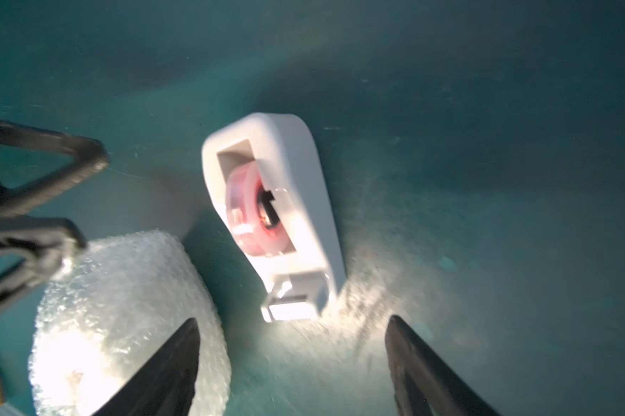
How far ahead of the fingertips is the bubble wrap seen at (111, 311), measured along the gripper's pointing direction?

about 1.6 inches

In the left-right direction, how far is the bubble wrap from the fingers?

left: 4.3 inches

What's the fingertip-to-target distance if the target is the pink tape roll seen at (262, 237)?

about 2.1 inches

gripper to the white tape dispenser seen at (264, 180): go left or go right?

left

